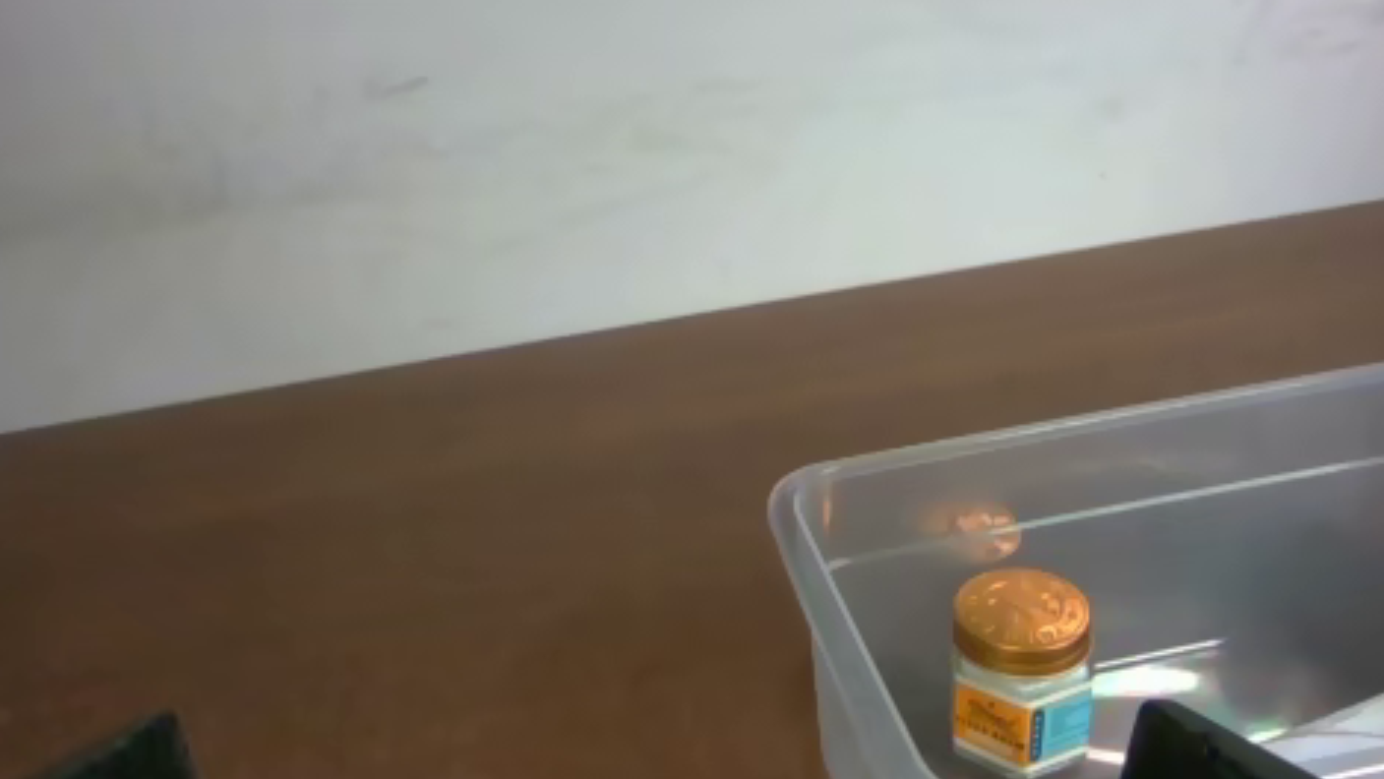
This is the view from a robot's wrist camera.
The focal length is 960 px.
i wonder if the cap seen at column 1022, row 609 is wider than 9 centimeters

nope

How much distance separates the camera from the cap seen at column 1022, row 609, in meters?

Around 0.282 meters.

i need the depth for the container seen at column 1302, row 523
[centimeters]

It's roughly 31.6 centimeters from the lens.

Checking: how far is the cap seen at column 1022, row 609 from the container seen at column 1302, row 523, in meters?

Looks like 0.114 meters.

